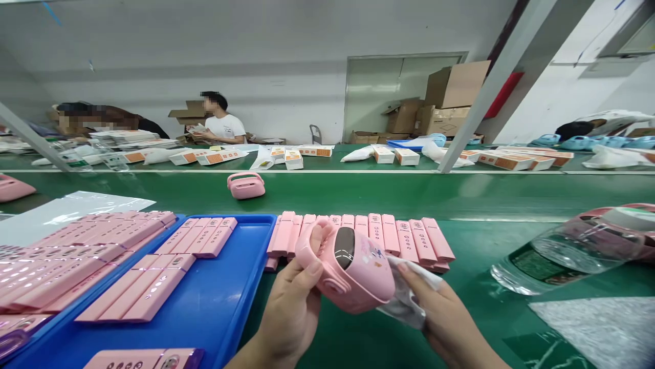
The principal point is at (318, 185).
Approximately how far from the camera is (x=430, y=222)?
0.378 meters

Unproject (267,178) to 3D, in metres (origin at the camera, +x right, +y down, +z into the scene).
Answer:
(-0.270, -0.046, 0.844)

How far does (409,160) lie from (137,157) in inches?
65.19

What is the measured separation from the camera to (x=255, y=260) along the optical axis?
0.309 m

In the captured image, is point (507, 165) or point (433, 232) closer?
point (433, 232)

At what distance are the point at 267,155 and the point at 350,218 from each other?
726mm

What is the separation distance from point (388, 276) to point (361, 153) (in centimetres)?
88.7

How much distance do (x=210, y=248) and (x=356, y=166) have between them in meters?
0.841

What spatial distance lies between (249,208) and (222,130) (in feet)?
5.374

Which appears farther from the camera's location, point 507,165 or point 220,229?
point 507,165

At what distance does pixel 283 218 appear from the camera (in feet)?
1.177

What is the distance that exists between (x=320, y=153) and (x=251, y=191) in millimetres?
637

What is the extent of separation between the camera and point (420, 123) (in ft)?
8.684

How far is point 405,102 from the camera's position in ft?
8.255

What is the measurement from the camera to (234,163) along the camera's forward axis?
1.070m

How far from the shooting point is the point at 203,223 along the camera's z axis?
1.330 feet

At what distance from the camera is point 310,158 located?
1064mm

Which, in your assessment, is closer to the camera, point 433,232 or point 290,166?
point 433,232

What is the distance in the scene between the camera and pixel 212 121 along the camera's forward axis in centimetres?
167.3

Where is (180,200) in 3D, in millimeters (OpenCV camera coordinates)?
(-1157, 165, 1332)

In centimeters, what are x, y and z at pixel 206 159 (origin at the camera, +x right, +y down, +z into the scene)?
(-64.4, -19.7, 91.7)
